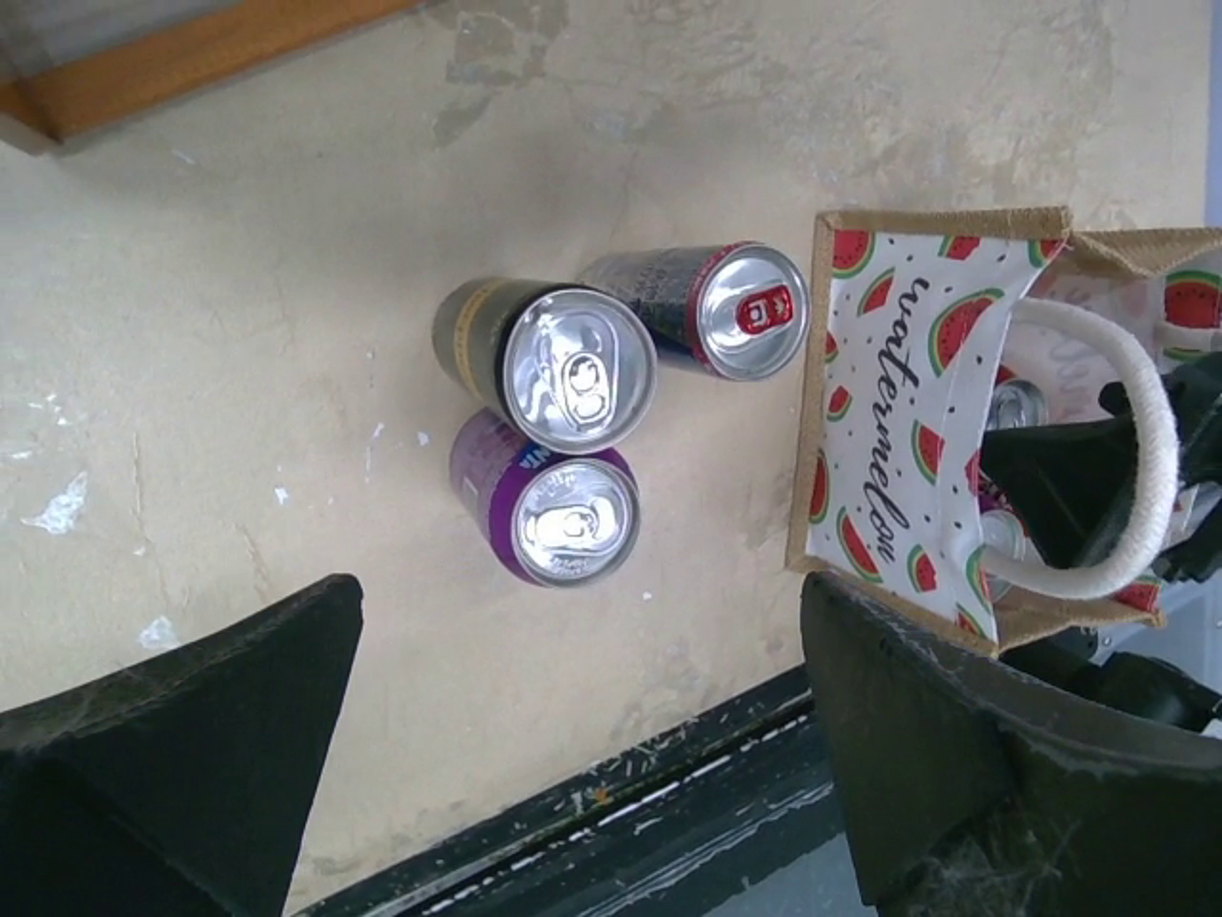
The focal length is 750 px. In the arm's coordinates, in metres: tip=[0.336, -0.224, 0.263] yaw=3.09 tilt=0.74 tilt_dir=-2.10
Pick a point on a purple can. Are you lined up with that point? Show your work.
Purple can: pixel (558, 516)
Going straight down, the gripper lands at: (406, 430)
Error right in the picture ≈ 0.041 m
Error up in the picture ≈ -0.022 m
Picture right, in the arm's axes = (cos(yaw), sin(yaw)) = (cos(3.09), sin(3.09)) = (-0.999, 0.052)
Picture up, in the arm's axes = (-sin(yaw), cos(yaw)) = (-0.052, -0.999)
Move = error right × picture right + error up × picture up = 0.041 × (-0.999, 0.052) + (-0.022) × (-0.052, -0.999) = (-0.040, 0.024) m
New position = tip + move = (0.336, -0.224) + (-0.040, 0.024) = (0.296, -0.200) m
Length of the move = √((-0.040)² + 0.024²) = 0.047 m
Lined up (within 0.02 m)? 0.047 ≥ 0.02, so no
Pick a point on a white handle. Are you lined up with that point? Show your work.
White handle: pixel (1138, 545)
Going straight down, the gripper lands at: (406, 430)
Error right in the picture ≈ 0.206 m
Error up in the picture ≈ -0.020 m
Picture right, in the arm's axes = (cos(yaw), sin(yaw)) = (cos(3.09), sin(3.09)) = (-0.999, 0.052)
Picture up, in the arm's axes = (-sin(yaw), cos(yaw)) = (-0.052, -0.999)
Move = error right × picture right + error up × picture up = 0.206 × (-0.999, 0.052) + (-0.020) × (-0.052, -0.999) = (-0.205, 0.031) m
New position = tip + move = (0.336, -0.224) + (-0.205, 0.031) = (0.131, -0.193) m
Length of the move = √((-0.205)² + 0.031²) = 0.207 m
Lined up (within 0.02 m)? 0.207 ≥ 0.02, so no
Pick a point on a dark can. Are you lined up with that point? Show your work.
Dark can: pixel (722, 310)
Going straight down, the gripper lands at: (406, 430)
Error right in the picture ≈ 0.098 m
Error up in the picture ≈ 0.057 m
Picture right, in the arm's axes = (cos(yaw), sin(yaw)) = (cos(3.09), sin(3.09)) = (-0.999, 0.052)
Picture up, in the arm's axes = (-sin(yaw), cos(yaw)) = (-0.052, -0.999)
Move = error right × picture right + error up × picture up = 0.098 × (-0.999, 0.052) + 0.057 × (-0.052, -0.999) = (-0.101, -0.052) m
New position = tip + move = (0.336, -0.224) + (-0.101, -0.052) = (0.235, -0.276) m
Length of the move = √((-0.101)² + (-0.052)²) = 0.114 m
Lined up (within 0.02 m)? 0.114 ≥ 0.02, so no
